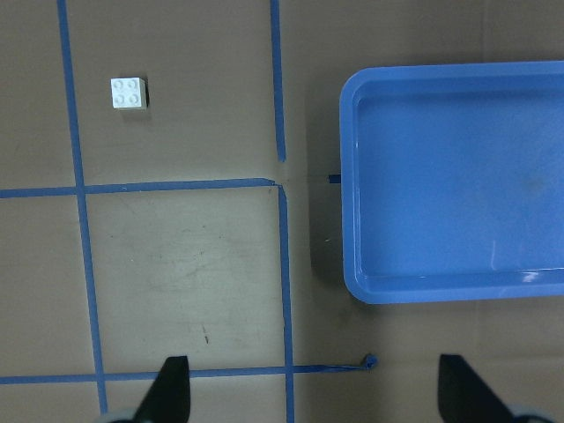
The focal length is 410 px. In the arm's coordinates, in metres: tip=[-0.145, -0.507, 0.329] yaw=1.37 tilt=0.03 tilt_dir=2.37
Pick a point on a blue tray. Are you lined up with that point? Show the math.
Blue tray: at (453, 147)
Going straight down, the gripper lands at: (292, 235)
Offset right in the image ≈ 0.190 m
Offset up in the image ≈ 0.102 m
Image right, in the arm's axes = (cos(yaw), sin(yaw)) = (cos(1.37), sin(1.37)) = (0.199, 0.980)
Image up, in the arm's axes = (-sin(yaw), cos(yaw)) = (-0.980, 0.199)
Move = offset right × image right + offset up × image up = 0.190 × (0.199, 0.980) + 0.102 × (-0.980, 0.199) = (-0.062, 0.206) m
Target = tip + move = (-0.145, -0.507) + (-0.062, 0.206) = (-0.207, -0.301) m
Length of the move = √((-0.062)² + 0.206²) = 0.215 m
Lined up (within 0.02 m)? 0.215 ≥ 0.02, so no
